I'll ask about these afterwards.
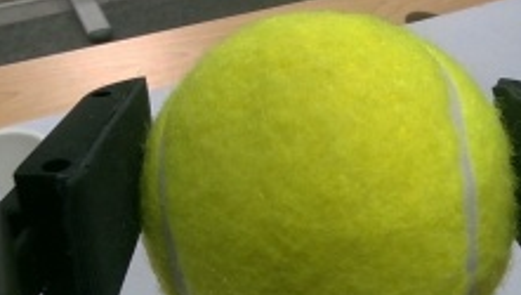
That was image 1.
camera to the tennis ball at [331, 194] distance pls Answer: Somewhere near 0.061 m.
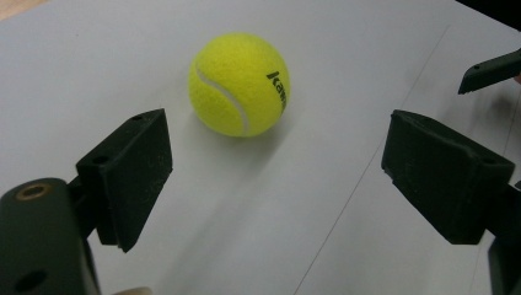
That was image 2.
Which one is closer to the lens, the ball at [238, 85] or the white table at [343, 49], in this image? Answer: Should be the ball.
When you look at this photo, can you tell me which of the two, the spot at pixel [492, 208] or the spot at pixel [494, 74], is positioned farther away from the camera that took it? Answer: The spot at pixel [494, 74] is further.
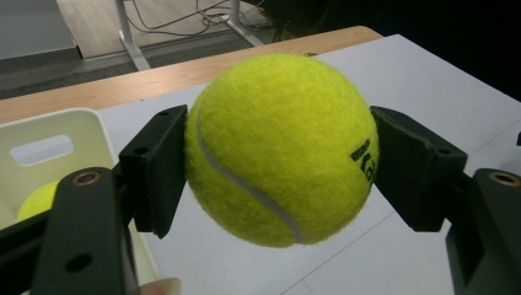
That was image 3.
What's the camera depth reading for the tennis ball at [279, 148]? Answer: The depth is 0.060 m.
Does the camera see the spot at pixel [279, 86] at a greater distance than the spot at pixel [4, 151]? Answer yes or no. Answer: No
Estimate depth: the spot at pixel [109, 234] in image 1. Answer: Its depth is about 0.083 m.
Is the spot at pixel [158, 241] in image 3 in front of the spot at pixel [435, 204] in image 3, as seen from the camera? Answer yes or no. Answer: No
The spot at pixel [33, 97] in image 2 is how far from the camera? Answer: I'd estimate 0.186 m.
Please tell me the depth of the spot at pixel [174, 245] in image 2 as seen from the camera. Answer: I'd estimate 0.155 m.
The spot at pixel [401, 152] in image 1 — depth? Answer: It's about 0.062 m away.
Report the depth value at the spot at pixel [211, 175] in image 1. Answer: Roughly 0.066 m.
